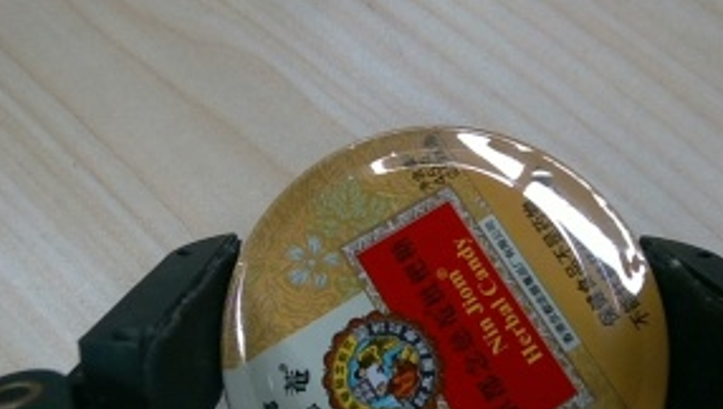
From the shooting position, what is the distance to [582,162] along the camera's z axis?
0.13m

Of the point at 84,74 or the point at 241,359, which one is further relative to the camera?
the point at 84,74

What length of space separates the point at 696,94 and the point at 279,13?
103 mm

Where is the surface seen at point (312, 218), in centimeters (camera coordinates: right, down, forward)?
(-0.7, 0.2, 7.8)

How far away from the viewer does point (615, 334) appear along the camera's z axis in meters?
0.07

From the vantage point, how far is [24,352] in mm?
115

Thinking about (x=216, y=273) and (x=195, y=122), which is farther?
(x=195, y=122)

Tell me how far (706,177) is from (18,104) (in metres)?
0.16

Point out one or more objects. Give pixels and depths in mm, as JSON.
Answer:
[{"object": "round candy tin", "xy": [441, 337], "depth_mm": 73}]

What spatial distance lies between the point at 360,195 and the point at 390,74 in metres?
0.06

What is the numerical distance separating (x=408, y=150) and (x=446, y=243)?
0.01 m

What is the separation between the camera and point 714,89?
131 millimetres

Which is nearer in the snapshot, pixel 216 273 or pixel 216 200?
pixel 216 273

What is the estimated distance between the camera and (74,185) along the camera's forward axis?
125 mm

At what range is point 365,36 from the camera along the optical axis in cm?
13.5

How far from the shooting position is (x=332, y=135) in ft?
0.42

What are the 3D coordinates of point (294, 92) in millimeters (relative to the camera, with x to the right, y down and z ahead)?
(-15, -26, 131)

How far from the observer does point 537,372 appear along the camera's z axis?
72 millimetres
